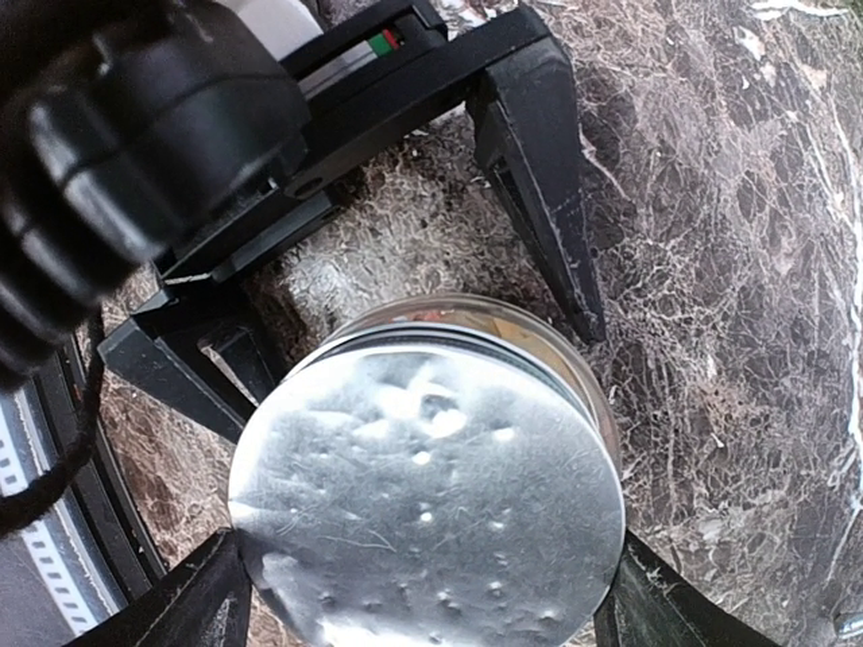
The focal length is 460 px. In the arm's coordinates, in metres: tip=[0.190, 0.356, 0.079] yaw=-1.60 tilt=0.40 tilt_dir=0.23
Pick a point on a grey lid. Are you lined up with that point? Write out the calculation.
Grey lid: at (426, 498)
Where the gripper would land: (420, 558)
Offset right in the picture ≈ 0.002 m
Offset up in the picture ≈ 0.021 m
Picture right, in the arm's axes = (cos(yaw), sin(yaw)) = (cos(-1.60), sin(-1.60)) = (-0.029, -1.000)
Picture up, in the arm's axes = (-sin(yaw), cos(yaw)) = (1.000, -0.029)
Move = offset right × picture right + offset up × picture up = 0.002 × (-0.029, -1.000) + 0.021 × (1.000, -0.029) = (0.021, -0.003) m
New position = tip + move = (0.190, 0.356) + (0.021, -0.003) = (0.211, 0.353) m
Distance to move = √(0.021² + (-0.003)²) = 0.021 m
Lined up (within 0.02 m)? 0.021 ≥ 0.02, so no
